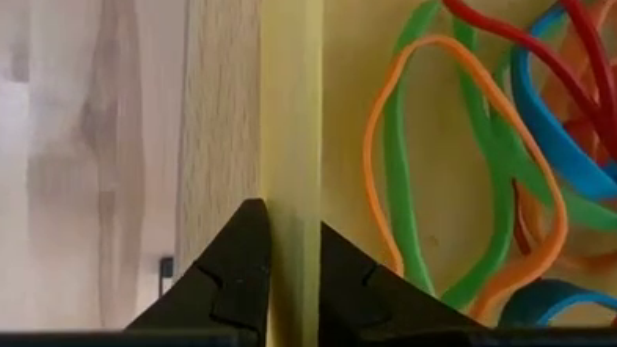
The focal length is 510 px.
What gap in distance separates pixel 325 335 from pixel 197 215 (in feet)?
0.68

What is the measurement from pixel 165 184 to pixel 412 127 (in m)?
0.14

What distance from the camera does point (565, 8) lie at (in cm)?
16.6

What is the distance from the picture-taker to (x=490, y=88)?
15.9cm

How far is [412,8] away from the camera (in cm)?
16.4

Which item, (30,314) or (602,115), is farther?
(30,314)

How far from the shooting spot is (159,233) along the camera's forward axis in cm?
26.1

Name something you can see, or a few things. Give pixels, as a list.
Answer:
- yellow tray [292,49]

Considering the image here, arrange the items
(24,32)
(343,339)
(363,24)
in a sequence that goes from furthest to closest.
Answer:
1. (24,32)
2. (363,24)
3. (343,339)

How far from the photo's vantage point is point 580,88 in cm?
15.9

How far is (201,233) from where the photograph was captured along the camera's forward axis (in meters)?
0.27

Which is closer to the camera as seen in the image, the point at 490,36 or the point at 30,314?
the point at 490,36

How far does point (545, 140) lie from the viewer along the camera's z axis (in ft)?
0.51

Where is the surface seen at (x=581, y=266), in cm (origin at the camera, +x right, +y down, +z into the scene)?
(8.5, 2.9, 17.6)

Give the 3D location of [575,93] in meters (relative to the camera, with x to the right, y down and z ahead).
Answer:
(0.077, -0.024, 0.161)

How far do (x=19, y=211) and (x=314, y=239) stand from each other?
224 mm

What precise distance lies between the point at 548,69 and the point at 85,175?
0.20 meters

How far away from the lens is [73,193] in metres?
0.25
